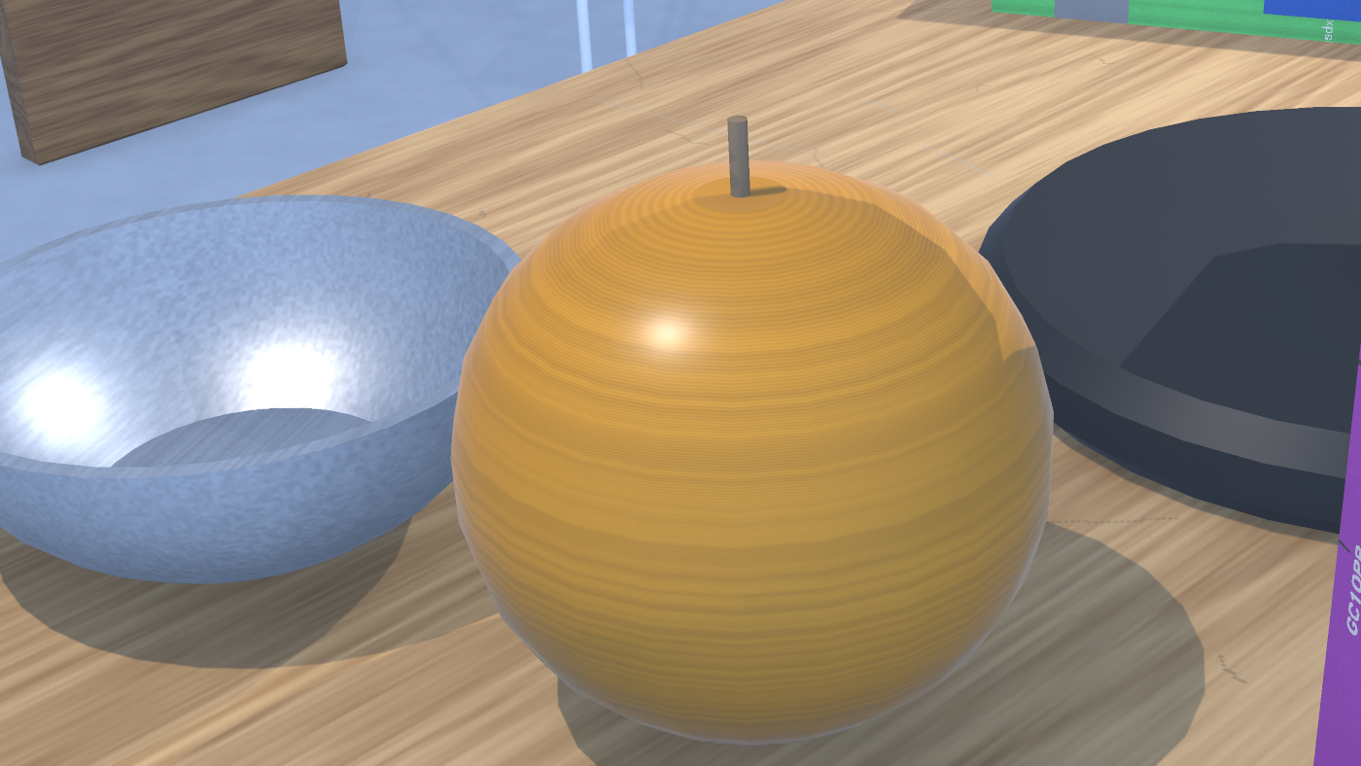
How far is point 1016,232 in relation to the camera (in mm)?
389

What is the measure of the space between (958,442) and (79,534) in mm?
131

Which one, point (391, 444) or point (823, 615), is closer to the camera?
point (823, 615)

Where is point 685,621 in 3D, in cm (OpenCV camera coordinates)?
(0.1, 2.9, 25.1)

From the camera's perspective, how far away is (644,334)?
0.250 meters

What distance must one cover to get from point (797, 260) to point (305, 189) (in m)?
0.244

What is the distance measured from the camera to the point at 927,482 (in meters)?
0.250

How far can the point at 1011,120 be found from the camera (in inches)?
19.25

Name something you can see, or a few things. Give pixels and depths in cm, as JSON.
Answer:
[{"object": "bowl", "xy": [235, 379], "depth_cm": 37.6}]

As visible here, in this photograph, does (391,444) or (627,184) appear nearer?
(391,444)

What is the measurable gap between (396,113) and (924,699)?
2037 millimetres

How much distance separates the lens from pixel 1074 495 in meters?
0.340

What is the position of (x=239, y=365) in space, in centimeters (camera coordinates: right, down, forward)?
(-7.9, -0.3, 37.7)

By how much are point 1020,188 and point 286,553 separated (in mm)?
207

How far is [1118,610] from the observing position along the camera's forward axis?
1.020 feet

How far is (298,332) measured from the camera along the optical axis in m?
0.378

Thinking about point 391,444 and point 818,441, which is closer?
point 818,441

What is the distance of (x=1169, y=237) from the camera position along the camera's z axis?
384 millimetres
